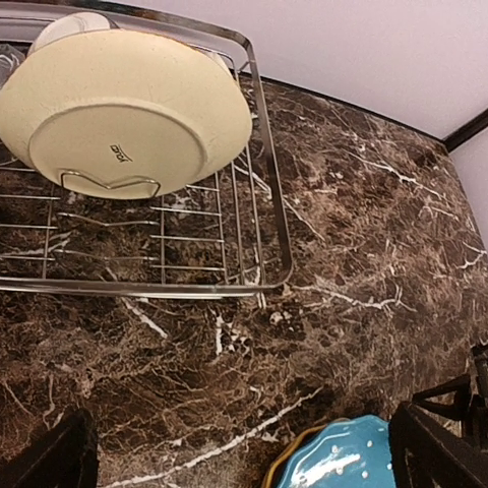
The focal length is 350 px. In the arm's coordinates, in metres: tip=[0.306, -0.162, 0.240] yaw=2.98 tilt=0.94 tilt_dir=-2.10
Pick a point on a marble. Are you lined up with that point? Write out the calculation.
Marble: at (196, 388)
Where the gripper would land if lowered vertically: (129, 405)
Gap right in the image ≈ 0.063 m
Gap up in the image ≈ 0.018 m
Image right, in the arm's axes = (cos(yaw), sin(yaw)) = (cos(2.98), sin(2.98)) = (-0.987, 0.161)
Image up, in the arm's axes = (-sin(yaw), cos(yaw)) = (-0.161, -0.987)
Move = gap right * image right + gap up * image up = 0.063 * (-0.987, 0.161) + 0.018 * (-0.161, -0.987) = (-0.065, -0.008) m
Goal = tip + move = (0.306, -0.162) + (-0.065, -0.008) = (0.241, -0.170) m
Length of the move = sqrt((-0.065)^2 + (-0.008)^2) = 0.065 m
Lined up (within 0.02 m)? 0.065 >= 0.02, so no
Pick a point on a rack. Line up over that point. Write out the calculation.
Rack: at (209, 239)
Where the gripper would land if lowered vertically: (129, 405)
Gap right in the image ≈ 0.072 m
Gap up in the image ≈ 0.175 m
Image right, in the arm's axes = (cos(yaw), sin(yaw)) = (cos(2.98), sin(2.98)) = (-0.987, 0.161)
Image up, in the arm's axes = (-sin(yaw), cos(yaw)) = (-0.161, -0.987)
Move = gap right * image right + gap up * image up = 0.072 * (-0.987, 0.161) + 0.175 * (-0.161, -0.987) = (-0.099, -0.161) m
Goal = tip + move = (0.306, -0.162) + (-0.099, -0.161) = (0.207, -0.323) m
Length of the move = sqrt((-0.099)^2 + (-0.161)^2) = 0.189 m
Lined up to begin with (within 0.02 m)? 0.189 >= 0.02, so no
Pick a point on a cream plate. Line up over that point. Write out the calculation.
Cream plate: at (126, 114)
Where the gripper would land if lowered vertically: (129, 405)
Gap right in the image ≈ -0.045 m
Gap up in the image ≈ 0.164 m
Image right, in the arm's axes = (cos(yaw), sin(yaw)) = (cos(2.98), sin(2.98)) = (-0.987, 0.161)
Image up, in the arm's axes = (-sin(yaw), cos(yaw)) = (-0.161, -0.987)
Move = gap right * image right + gap up * image up = -0.045 * (-0.987, 0.161) + 0.164 * (-0.161, -0.987) = (0.018, -0.169) m
Goal = tip + move = (0.306, -0.162) + (0.018, -0.169) = (0.324, -0.331) m
Length of the move = sqrt(0.018^2 + (-0.169)^2) = 0.170 m
Lined up to begin with (within 0.02 m)? 0.170 >= 0.02, so no
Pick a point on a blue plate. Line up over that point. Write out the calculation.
Blue plate: at (348, 456)
Where the gripper would land if lowered vertically: (129, 405)
Gap right in the image ≈ 0.215 m
Gap up in the image ≈ -0.062 m
Image right, in the arm's axes = (cos(yaw), sin(yaw)) = (cos(2.98), sin(2.98)) = (-0.987, 0.161)
Image up, in the arm's axes = (-sin(yaw), cos(yaw)) = (-0.161, -0.987)
Move = gap right * image right + gap up * image up = 0.215 * (-0.987, 0.161) + (-0.062) * (-0.161, -0.987) = (-0.202, 0.096) m
Goal = tip + move = (0.306, -0.162) + (-0.202, 0.096) = (0.104, -0.066) m
Length of the move = sqrt((-0.202)^2 + 0.096^2) = 0.224 m
Lined up to begin with (within 0.02 m)? 0.224 >= 0.02, so no
